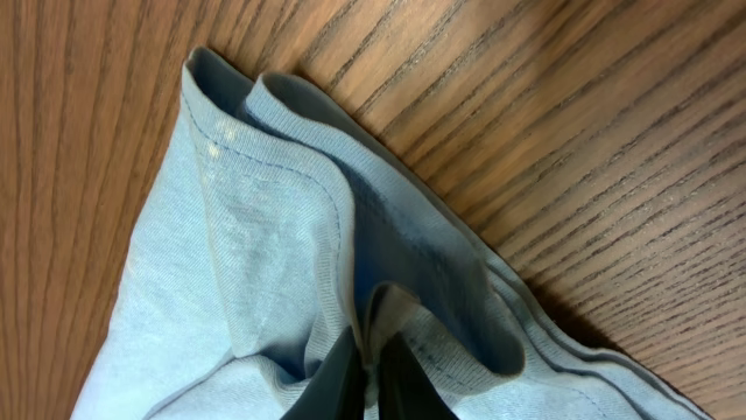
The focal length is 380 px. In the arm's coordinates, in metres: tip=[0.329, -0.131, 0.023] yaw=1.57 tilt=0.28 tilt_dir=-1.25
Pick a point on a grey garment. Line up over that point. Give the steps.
Grey garment: at (288, 211)
Spot straight below the gripper: (379, 317)
Gap right in the picture ≈ -0.031 m
Gap up in the picture ≈ 0.022 m
Picture right, in the arm's axes = (cos(yaw), sin(yaw)) = (cos(1.57), sin(1.57)) = (0.001, 1.000)
Picture up, in the arm's axes = (-sin(yaw), cos(yaw)) = (-1.000, 0.001)
Move = gap right × picture right + gap up × picture up = -0.031 × (0.001, 1.000) + 0.022 × (-1.000, 0.001) = (-0.022, -0.031) m
New position = tip + move = (0.329, -0.131) + (-0.022, -0.031) = (0.307, -0.162) m
Length of the move = √((-0.022)² + (-0.031)²) = 0.038 m
Lined up already (within 0.02 m)? 0.038 ≥ 0.02, so no
